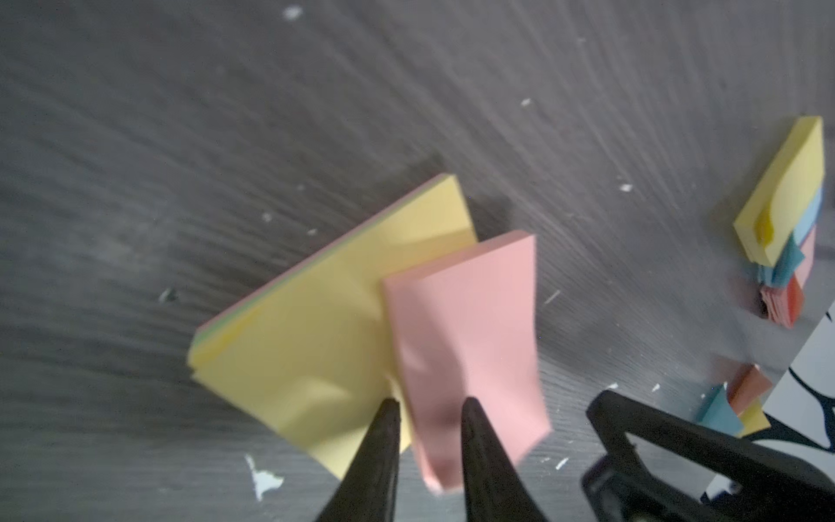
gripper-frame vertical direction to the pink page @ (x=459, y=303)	up
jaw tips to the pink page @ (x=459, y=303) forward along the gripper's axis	0.006 m
